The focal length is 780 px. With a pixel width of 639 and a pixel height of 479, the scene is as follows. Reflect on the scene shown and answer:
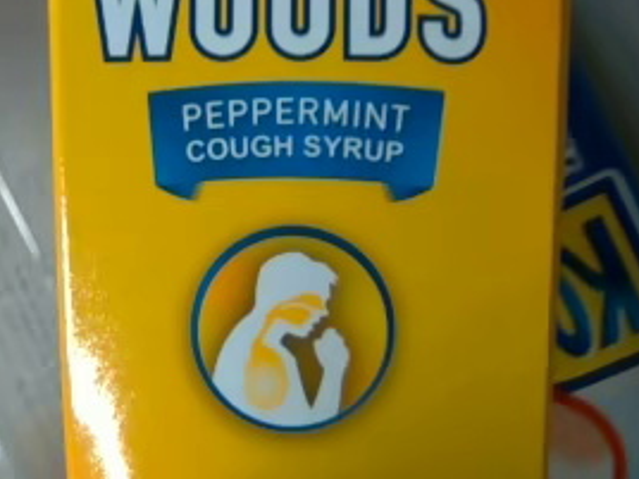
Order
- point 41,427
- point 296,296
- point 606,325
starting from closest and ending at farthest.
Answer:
point 296,296 < point 606,325 < point 41,427

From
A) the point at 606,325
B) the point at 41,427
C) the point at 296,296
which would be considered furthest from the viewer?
the point at 41,427

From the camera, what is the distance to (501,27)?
0.062 m

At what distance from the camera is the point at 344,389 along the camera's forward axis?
60 millimetres

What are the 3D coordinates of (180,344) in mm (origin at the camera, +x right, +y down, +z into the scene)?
(-11, 8, 61)

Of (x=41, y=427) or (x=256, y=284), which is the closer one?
(x=256, y=284)

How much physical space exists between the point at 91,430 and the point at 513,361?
0.112 feet

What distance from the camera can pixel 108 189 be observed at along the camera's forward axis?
61mm

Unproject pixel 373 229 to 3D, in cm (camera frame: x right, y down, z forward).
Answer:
(0.4, -0.1, 6.1)

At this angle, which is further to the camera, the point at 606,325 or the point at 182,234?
the point at 606,325

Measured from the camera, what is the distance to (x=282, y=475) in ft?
0.198

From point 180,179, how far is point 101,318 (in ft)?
0.041

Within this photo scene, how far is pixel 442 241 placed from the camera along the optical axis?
0.200 ft

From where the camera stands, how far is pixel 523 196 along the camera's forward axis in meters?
0.062

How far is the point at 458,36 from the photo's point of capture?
0.201 ft

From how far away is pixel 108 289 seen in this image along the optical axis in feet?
0.200

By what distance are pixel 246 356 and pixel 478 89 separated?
0.091 ft

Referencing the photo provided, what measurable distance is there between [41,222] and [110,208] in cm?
17.4

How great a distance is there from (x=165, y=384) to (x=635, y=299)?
0.127 m

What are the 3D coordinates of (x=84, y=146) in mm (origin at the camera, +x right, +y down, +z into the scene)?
(-18, -7, 61)

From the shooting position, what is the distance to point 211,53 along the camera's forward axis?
6.1cm

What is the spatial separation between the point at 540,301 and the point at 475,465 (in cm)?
1.4
